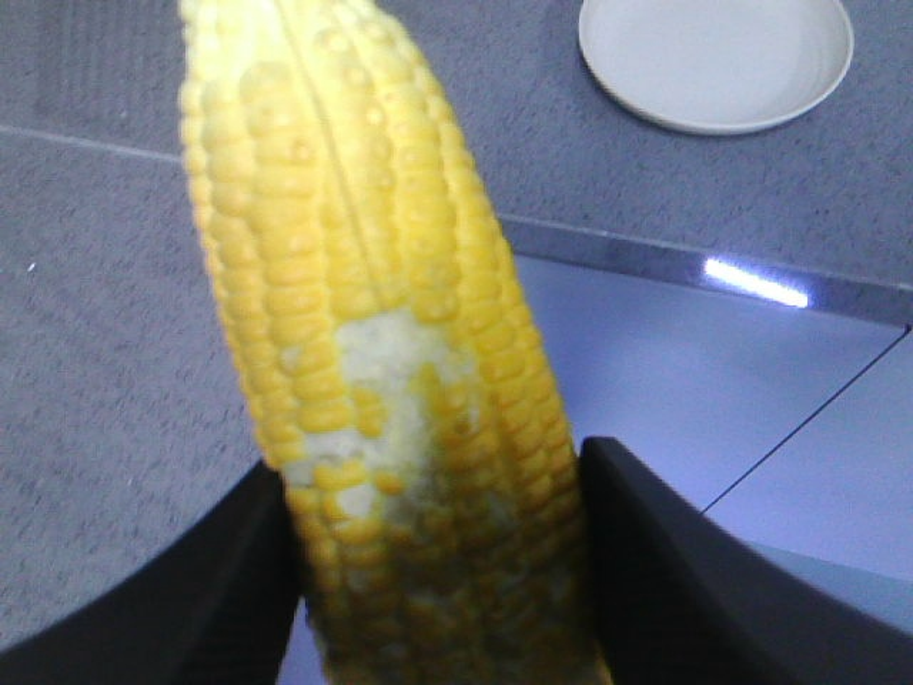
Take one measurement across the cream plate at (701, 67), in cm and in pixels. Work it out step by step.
Actual size ≈ 18.7 cm
Edge pixels: (589, 67), (848, 67)
Size in pixels = 848 − 589 = 259 px
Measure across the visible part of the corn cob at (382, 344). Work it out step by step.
Actual size ≈ 4.2 cm
Edge pixels: (243, 386), (524, 303)
Size in pixels = √((524 − 243)² + (386 − 303)²) = 293 px
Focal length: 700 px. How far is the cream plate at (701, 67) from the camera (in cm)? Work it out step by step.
Depth = focal length × actual size / size in pixels = 700 × 18.7 / 259 = 50.5 cm
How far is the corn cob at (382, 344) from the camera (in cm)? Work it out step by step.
Depth = focal length × actual size / size in pixels = 700 × 4.2 / 293 = 10.0 cm
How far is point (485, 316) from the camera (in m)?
0.097
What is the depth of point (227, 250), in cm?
9.6
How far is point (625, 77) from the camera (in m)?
0.535
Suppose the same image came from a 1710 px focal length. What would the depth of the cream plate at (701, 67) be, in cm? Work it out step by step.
Depth = focal length × actual size / size in pixels = 1710 × 18.7 / 259 = 123.5 cm
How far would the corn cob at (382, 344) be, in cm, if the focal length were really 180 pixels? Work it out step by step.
Depth = focal length × actual size / size in pixels = 180 × 4.2 / 293 = 2.6 cm
